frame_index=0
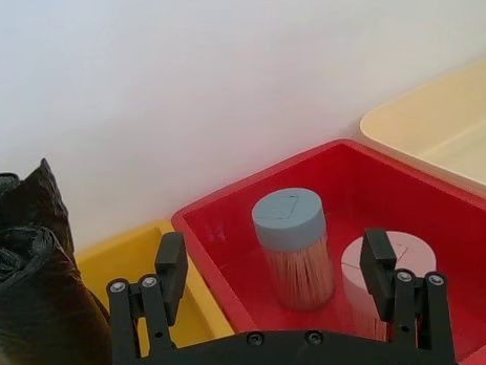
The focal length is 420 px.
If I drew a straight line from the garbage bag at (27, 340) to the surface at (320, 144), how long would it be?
31.6cm
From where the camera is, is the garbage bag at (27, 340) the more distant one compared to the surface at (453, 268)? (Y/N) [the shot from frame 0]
N
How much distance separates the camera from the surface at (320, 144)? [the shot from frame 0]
41.1cm
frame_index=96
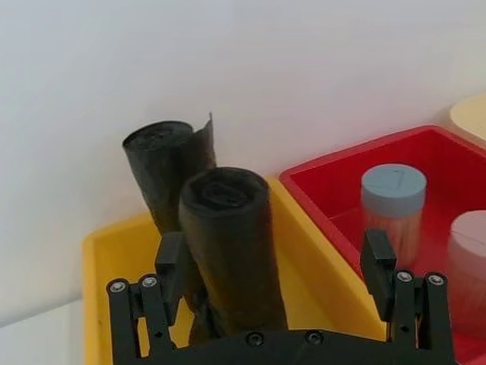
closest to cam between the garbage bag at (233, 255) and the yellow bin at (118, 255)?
the garbage bag
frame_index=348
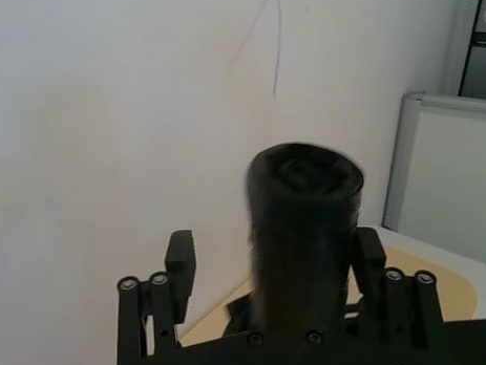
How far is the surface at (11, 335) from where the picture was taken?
30.6cm
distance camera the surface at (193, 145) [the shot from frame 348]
40.0cm
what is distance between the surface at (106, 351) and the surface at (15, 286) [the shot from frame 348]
11.8cm
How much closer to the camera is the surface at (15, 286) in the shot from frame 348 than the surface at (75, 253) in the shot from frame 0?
5.1cm
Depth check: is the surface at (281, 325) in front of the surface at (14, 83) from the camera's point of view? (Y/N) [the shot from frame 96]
Y
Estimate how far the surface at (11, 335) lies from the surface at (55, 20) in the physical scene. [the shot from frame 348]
22.5cm
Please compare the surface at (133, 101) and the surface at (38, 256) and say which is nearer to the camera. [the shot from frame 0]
the surface at (38, 256)
